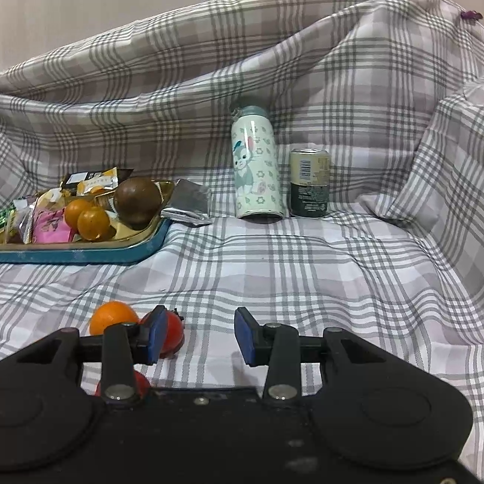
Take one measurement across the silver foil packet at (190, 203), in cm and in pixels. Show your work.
Real size ≈ 5.9 cm
Edge pixels: (170, 197), (210, 210)
Size in pixels = √((210 - 170)² + (210 - 197)²) = 42 px
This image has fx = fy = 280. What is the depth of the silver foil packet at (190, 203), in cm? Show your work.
Depth = focal length · real size / size in pixels = 280 · 5.9 / 42 = 39.3 cm
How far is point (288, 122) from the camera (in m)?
0.391
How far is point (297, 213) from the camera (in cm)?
37.9
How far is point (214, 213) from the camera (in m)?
0.390
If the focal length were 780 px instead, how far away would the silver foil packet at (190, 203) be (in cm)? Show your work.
Depth = focal length · real size / size in pixels = 780 · 5.9 / 42 = 109.6 cm
